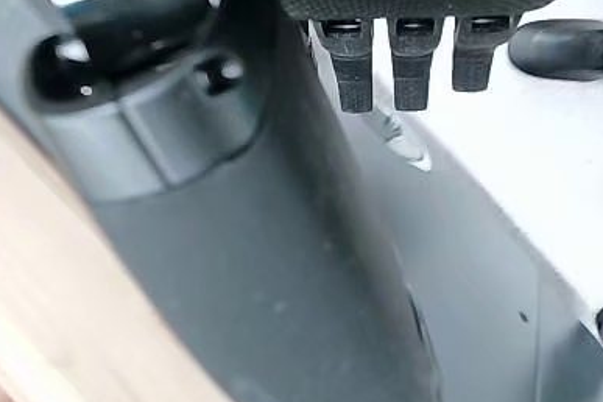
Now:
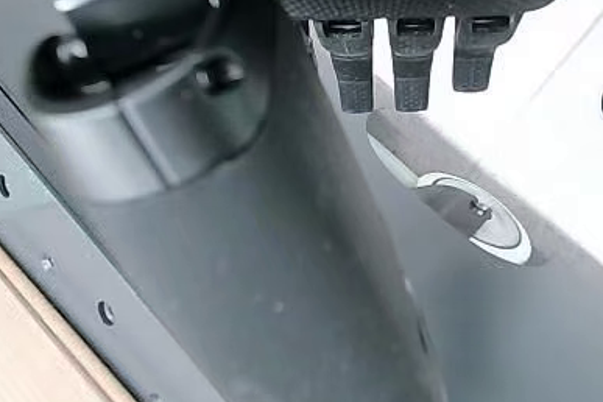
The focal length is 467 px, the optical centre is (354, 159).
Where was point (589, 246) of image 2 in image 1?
[480, 176]
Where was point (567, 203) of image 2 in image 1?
[467, 137]
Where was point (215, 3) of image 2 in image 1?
on the gripper
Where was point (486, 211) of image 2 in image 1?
[399, 137]
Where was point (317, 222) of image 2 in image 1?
on the gripper
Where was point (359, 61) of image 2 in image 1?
on the gripper
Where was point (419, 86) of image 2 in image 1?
on the gripper
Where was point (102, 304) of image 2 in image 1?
hidden
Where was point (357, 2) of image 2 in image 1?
on the gripper
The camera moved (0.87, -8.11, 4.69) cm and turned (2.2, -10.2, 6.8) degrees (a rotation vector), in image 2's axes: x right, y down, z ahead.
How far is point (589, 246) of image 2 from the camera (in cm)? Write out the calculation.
In image 1: (480, 176)
Lens distortion: small
Corrected for the turn = (480, 176) rotated by (-2.2, 10.2, -6.8) degrees = (577, 174)
Parallax in y = 174 - 246 = -72 px
Pixels from centre = 174 - 159 = 15 px
Depth = (focal length * move down - pixels from centre * move ahead) / parallax = (467 * (-8.11) - 15 * 4.69) / (-72) = (-3787.37 - 70.35) / (-72) = -3857.72 / (-72) = 53.6 cm
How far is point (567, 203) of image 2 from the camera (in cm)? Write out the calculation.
In image 1: (467, 137)
Lens distortion: small
Corrected for the turn = (467, 137) rotated by (-2.2, 10.2, -6.8) degrees = (557, 135)
Parallax in y = 135 - 203 = -68 px
Pixels from centre = 135 - 159 = -24 px
Depth = (focal length * move down - pixels from centre * move ahead) / parallax = (467 * (-8.11) - (-24) * 4.69) / (-68) = (-3787.37 - (-112.56)) / (-68) = -3674.81 / (-68) = 54.0 cm
